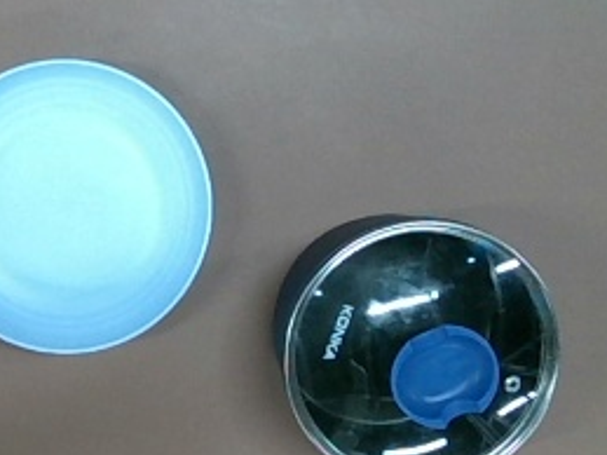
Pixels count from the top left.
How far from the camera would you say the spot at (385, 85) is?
64.8 cm.
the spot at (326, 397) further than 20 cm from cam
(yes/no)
Yes.
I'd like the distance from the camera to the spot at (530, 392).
60.4 cm.
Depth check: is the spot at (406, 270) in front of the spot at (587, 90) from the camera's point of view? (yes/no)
Yes.
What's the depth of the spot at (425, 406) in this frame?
56.2 cm.
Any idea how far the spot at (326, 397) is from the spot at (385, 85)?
21.7 cm.
